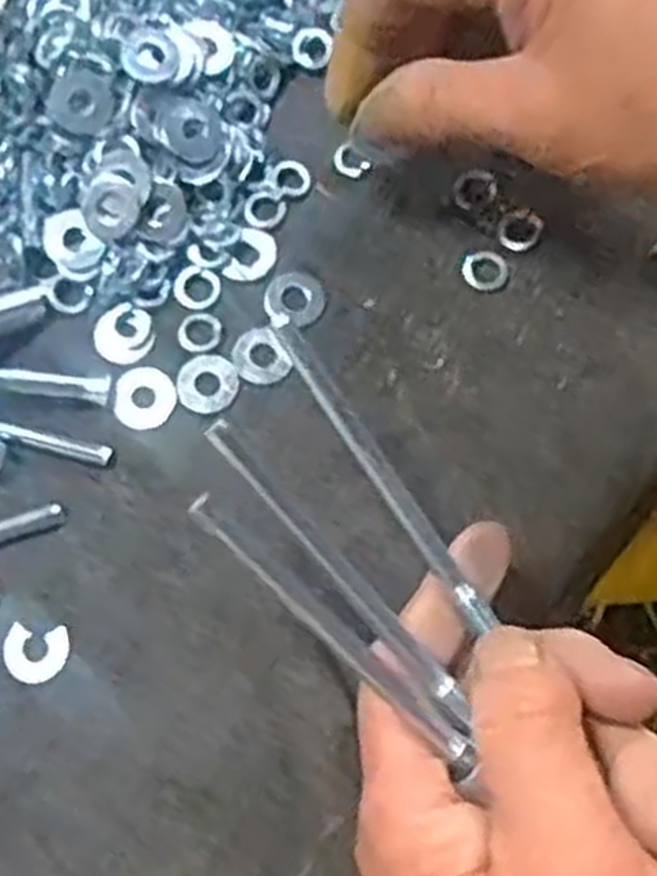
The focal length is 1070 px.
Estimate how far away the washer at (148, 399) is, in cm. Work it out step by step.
Endpoints: (113, 399), (177, 399)
Actual span ≈ 1.9 cm
Span in pixels = 177 − 113 = 64 px
Depth = focal length × actual span ÷ span in pixels = 1070 × 1.9 ÷ 64 = 31.8 cm
